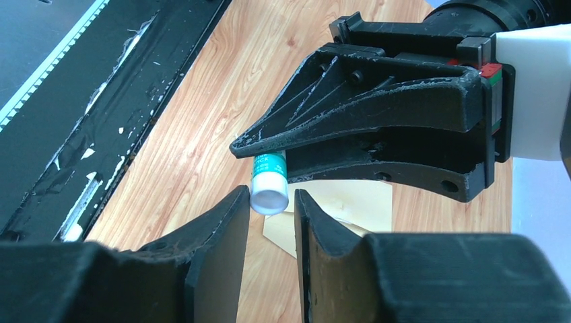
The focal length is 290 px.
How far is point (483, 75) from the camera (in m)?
0.10
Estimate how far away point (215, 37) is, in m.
0.43
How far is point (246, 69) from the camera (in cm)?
44.2
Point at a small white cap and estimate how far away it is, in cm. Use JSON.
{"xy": [268, 193], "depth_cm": 13.8}
